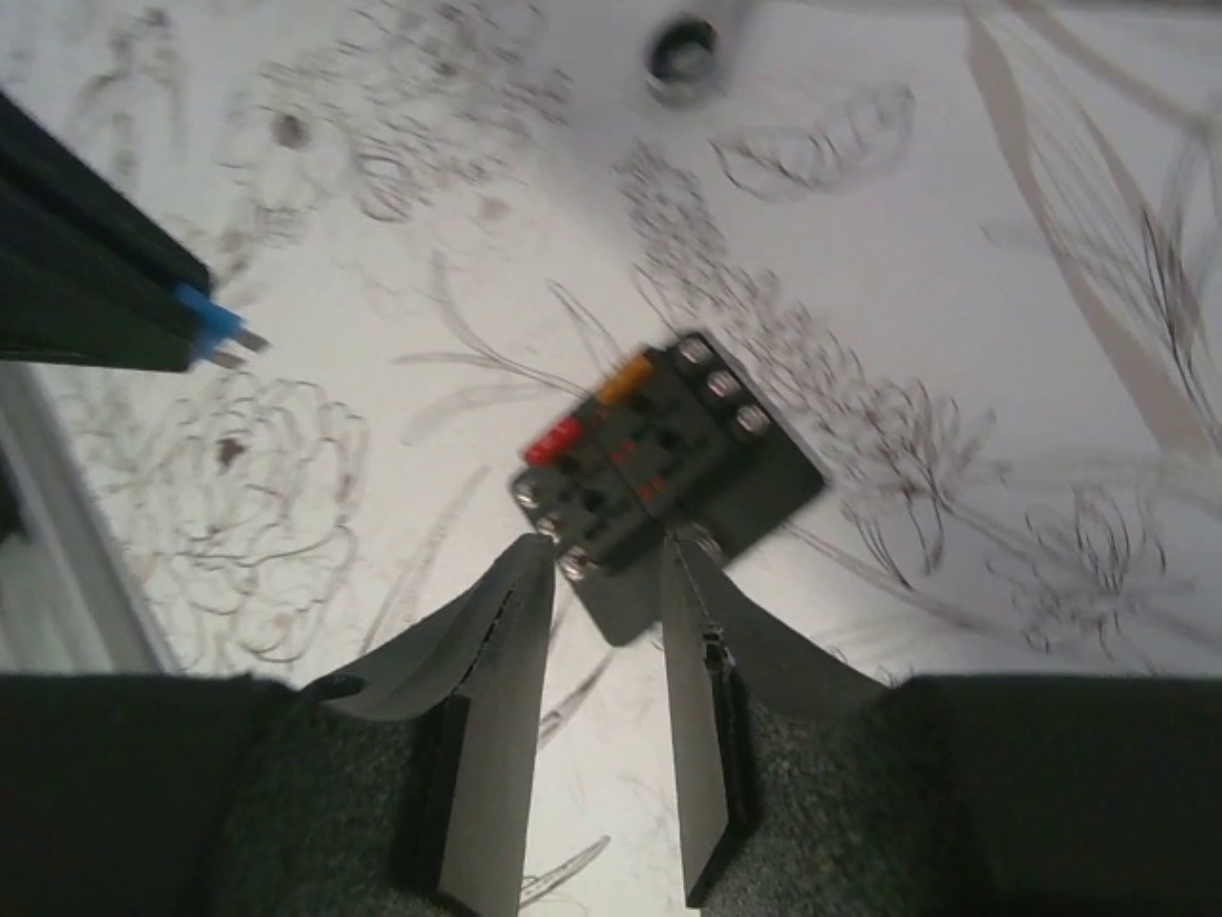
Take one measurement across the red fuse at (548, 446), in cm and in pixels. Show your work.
Actual size ≈ 1.9 cm
Edges: (529, 463), (578, 423)
Apparent size = √((578 - 529)² + (463 - 423)²) = 63 px
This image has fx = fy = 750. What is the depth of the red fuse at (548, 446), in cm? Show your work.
Distance = focal length × actual size / apparent size = 750 × 1.9 / 63 = 22.6 cm
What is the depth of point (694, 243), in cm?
26.2
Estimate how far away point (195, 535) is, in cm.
32.2
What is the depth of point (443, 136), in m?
0.31
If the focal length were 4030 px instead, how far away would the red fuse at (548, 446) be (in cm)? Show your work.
Distance = focal length × actual size / apparent size = 4030 × 1.9 / 63 = 121.5 cm
